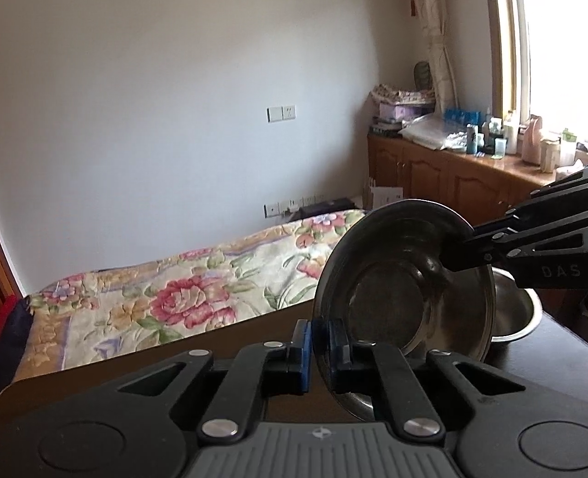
<question>Guess how far the spot at (159, 239) is from the lens. Answer in a sentence.</question>
<answer>From where the picture was taken, the spot at (159, 239) is about 6.3 feet away.</answer>
<question>Give me the depth of the steel bowl located at (400, 298). Answer in a sentence.</question>
<answer>The distance from the camera to the steel bowl located at (400, 298) comes out to 0.7 feet.</answer>
